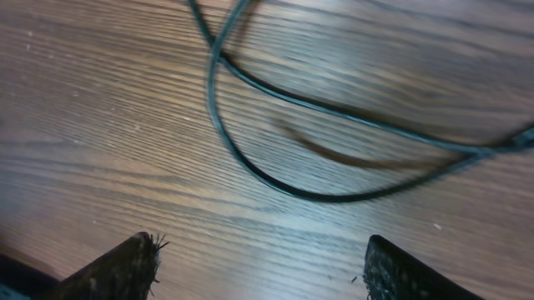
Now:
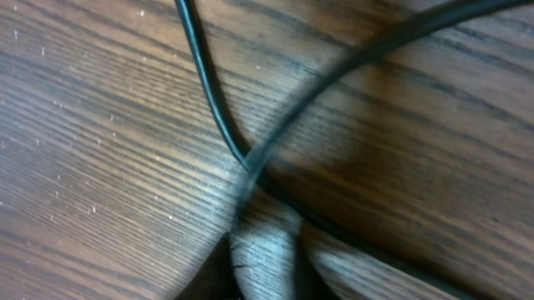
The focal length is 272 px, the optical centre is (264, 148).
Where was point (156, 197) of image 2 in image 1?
[176, 105]
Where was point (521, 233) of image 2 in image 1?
[386, 70]
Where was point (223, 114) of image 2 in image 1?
[208, 34]
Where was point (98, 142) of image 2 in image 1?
[137, 74]
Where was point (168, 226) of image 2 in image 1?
[186, 126]
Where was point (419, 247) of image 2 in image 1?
[335, 97]
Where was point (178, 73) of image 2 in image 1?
[180, 14]
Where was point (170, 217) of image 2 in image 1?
[186, 118]
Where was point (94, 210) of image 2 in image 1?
[138, 128]
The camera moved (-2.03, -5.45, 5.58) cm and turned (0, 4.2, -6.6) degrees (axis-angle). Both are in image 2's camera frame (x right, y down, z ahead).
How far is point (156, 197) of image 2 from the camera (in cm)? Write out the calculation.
Same point in image 1: (176, 105)
Lens distortion: small
Without the rotation = (176, 105) rotated by (0, -4.2, 6.6) degrees = (159, 93)
Parallax in y = 93 - 197 = -104 px
Pixels from centre = 93 - 148 = -55 px
Depth = (focal length · move down - pixels from centre · move ahead) / parallax = (272 · (-5.45) - (-55) · 5.58) / (-104) = (-1482.4 - (-306.9)) / (-104) = -1175.5 / (-104) = 11.3 cm
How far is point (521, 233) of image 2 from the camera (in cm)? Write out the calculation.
Same point in image 1: (386, 70)
Lens distortion: small
Without the rotation = (386, 70) rotated by (0, -4.2, 6.6) degrees = (371, 85)
Parallax in x = 371 - 521 = -150 px
Pixels from centre = 371 - 264 = 107 px
Depth = (focal length · move right - pixels from centre · move ahead) / parallax = (272 · (-2.03) - 107 · 5.58) / (-150) = (-552.16 - 597.06) / (-150) = -1149.22 / (-150) = 7.7 cm
